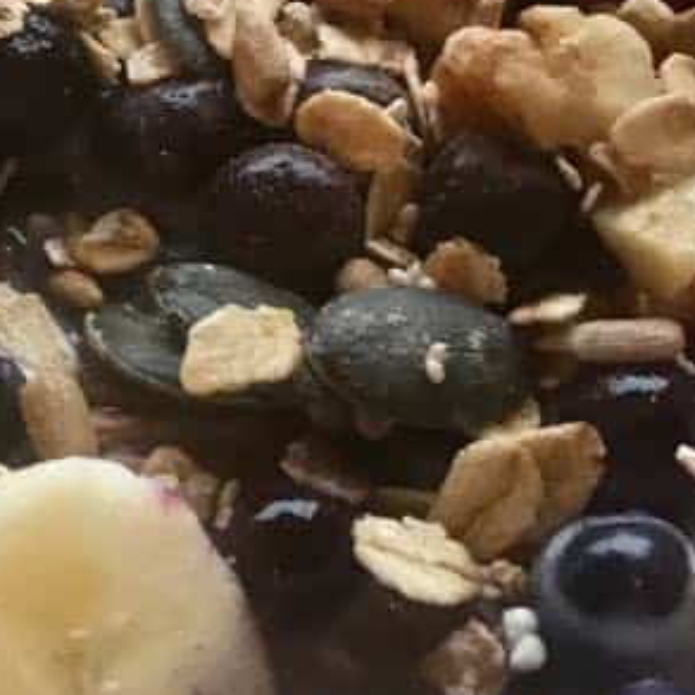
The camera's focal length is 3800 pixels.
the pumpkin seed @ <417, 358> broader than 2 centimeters No
